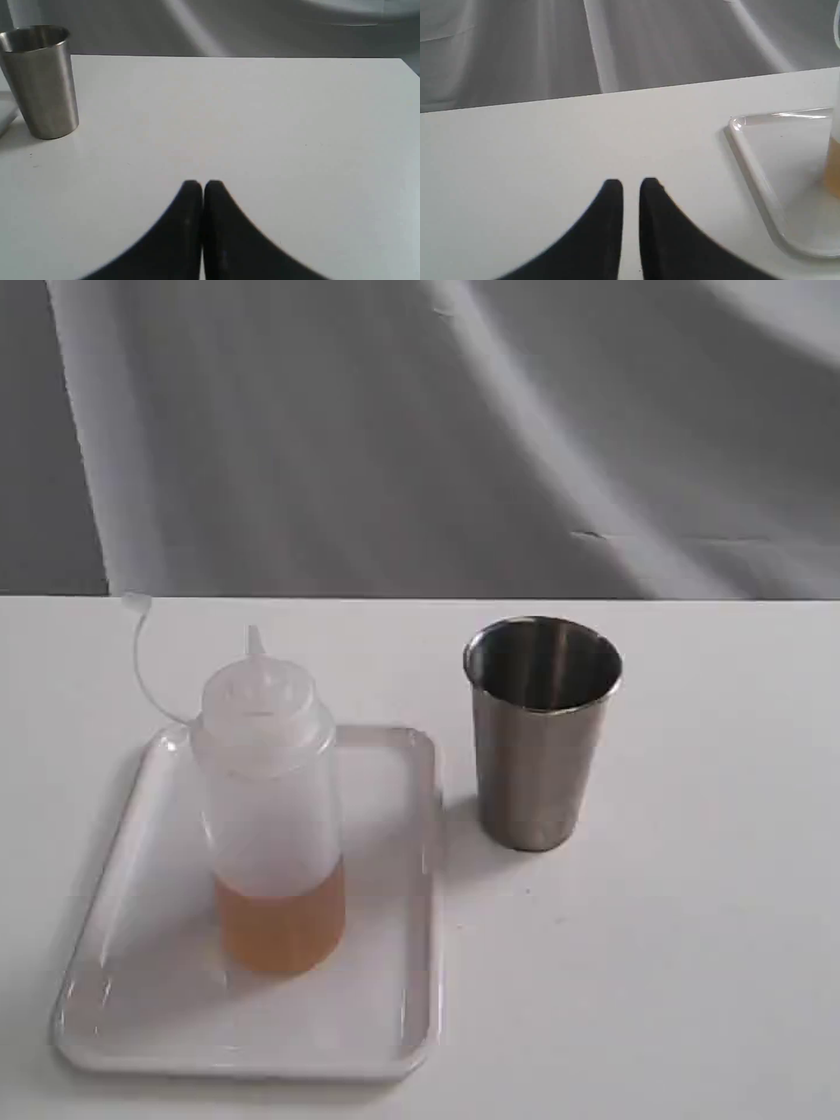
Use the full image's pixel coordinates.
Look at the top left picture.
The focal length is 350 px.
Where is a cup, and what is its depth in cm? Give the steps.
Position in the image: (38, 81)
Edge pixels: (27, 27), (38, 138)
Apparent size = √((38 − 27)² + (138 − 27)²) = 112 px
Real size ≈ 14.0 cm
Distance from the camera = focal length × real size / apparent size = 350 × 14.0 / 112 = 43.8 cm
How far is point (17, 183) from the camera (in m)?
0.382
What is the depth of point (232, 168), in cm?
41.0
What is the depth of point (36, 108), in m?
0.422
